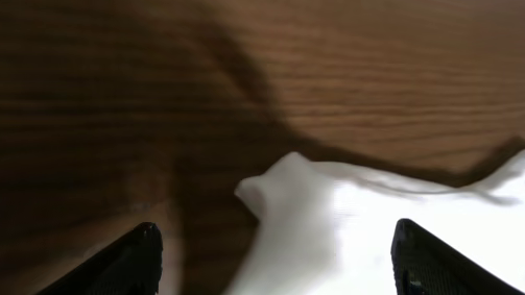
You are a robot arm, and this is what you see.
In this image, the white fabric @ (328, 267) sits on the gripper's right.
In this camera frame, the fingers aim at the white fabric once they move down.
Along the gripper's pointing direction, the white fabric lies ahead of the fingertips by 34 mm.
